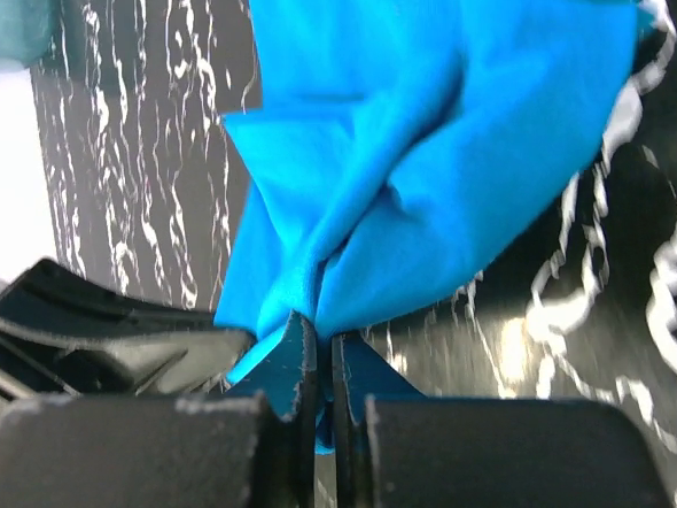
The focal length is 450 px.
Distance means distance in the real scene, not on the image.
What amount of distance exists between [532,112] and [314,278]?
0.09 meters

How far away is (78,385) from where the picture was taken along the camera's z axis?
0.685 ft

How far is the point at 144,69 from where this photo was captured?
360 millimetres

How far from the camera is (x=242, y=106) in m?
0.28

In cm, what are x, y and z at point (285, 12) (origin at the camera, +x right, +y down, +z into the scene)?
(-2.7, -12.3, 22.7)

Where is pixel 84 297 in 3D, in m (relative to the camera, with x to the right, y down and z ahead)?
(-0.131, 0.022, 0.228)

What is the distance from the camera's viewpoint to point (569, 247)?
161 mm

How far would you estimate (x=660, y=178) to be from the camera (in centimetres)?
14.0

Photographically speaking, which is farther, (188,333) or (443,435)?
(188,333)

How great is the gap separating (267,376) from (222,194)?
242 mm

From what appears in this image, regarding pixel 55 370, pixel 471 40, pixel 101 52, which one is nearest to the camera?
pixel 471 40

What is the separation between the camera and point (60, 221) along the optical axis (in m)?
0.59

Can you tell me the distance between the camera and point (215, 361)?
0.23 meters

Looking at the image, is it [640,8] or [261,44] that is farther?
[261,44]

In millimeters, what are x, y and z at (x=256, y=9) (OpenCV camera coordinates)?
(-45, -132, 243)

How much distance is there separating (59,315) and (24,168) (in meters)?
0.54

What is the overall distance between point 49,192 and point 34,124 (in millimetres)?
94

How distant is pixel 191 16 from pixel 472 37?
0.22 meters

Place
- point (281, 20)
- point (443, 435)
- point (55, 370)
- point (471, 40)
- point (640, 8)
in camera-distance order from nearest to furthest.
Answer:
1. point (443, 435)
2. point (640, 8)
3. point (471, 40)
4. point (55, 370)
5. point (281, 20)

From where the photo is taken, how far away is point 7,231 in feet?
2.04

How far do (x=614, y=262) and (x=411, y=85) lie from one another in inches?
3.71

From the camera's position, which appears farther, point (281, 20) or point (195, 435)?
point (281, 20)

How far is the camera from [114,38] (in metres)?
0.39
